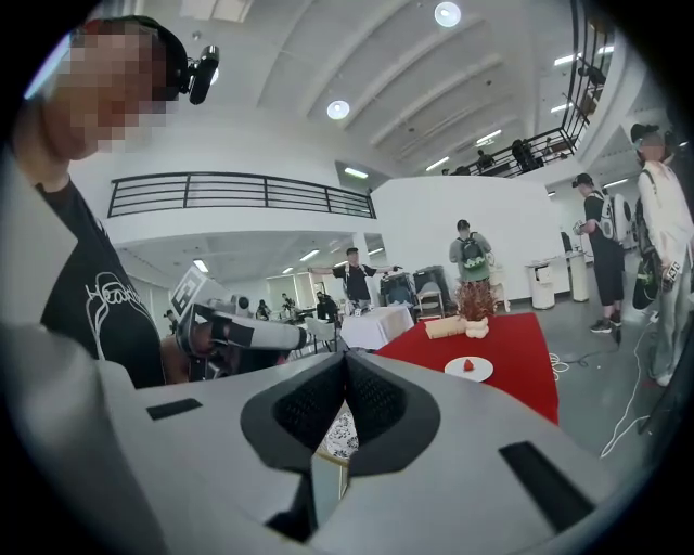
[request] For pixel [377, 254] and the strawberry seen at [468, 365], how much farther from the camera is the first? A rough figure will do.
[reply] ~4.9 m
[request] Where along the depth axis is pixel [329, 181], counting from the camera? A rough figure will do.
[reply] ~4.0 m
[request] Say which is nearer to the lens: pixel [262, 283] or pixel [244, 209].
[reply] pixel [244, 209]
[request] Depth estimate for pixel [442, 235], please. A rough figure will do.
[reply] ~3.2 m
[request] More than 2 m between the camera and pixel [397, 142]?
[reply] yep
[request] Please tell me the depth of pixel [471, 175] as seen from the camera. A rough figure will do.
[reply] ~3.6 m
